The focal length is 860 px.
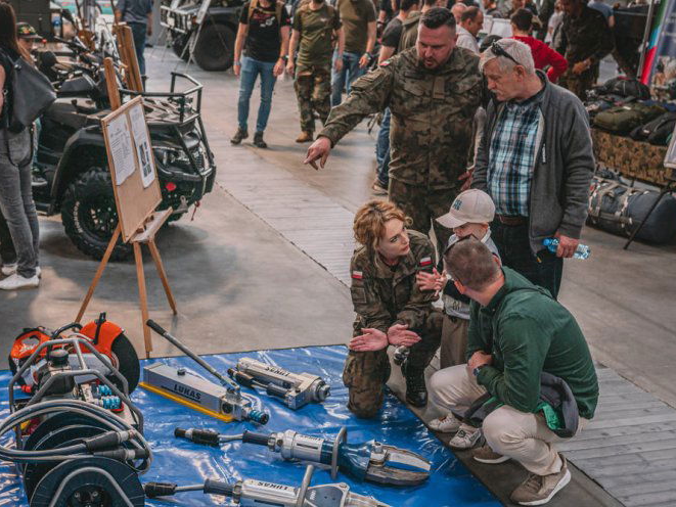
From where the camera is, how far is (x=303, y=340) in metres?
5.29

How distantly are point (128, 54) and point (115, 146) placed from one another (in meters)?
1.29

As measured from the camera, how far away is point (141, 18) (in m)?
12.1

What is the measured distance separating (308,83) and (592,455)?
23.2 ft

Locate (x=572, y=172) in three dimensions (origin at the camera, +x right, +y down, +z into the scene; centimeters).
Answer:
(117, -41, 438)

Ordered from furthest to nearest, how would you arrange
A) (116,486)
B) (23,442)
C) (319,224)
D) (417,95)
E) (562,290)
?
(319,224) > (562,290) > (417,95) > (23,442) > (116,486)

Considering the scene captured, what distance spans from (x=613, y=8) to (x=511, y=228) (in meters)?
9.95

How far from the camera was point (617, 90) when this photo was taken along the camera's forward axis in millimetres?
9290

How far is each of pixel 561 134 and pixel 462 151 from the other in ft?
2.63

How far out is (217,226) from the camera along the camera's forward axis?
7360mm

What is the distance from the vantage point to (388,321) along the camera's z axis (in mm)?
4347

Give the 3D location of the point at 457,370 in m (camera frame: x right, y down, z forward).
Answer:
(0.57, 0.56, 4.12)

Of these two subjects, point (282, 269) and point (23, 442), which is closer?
point (23, 442)

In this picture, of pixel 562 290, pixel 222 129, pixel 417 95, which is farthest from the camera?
pixel 222 129

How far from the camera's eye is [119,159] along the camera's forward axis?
475 centimetres

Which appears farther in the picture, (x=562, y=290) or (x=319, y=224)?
(x=319, y=224)

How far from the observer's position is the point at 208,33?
50.2 feet

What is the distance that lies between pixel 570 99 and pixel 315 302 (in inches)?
91.7

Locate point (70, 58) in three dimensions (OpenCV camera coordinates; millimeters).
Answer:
(-2932, -2134, 9215)

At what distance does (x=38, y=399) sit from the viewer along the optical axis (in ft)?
10.5

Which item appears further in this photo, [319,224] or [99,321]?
[319,224]

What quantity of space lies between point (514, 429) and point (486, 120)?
6.07 ft

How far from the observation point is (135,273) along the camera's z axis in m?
6.16
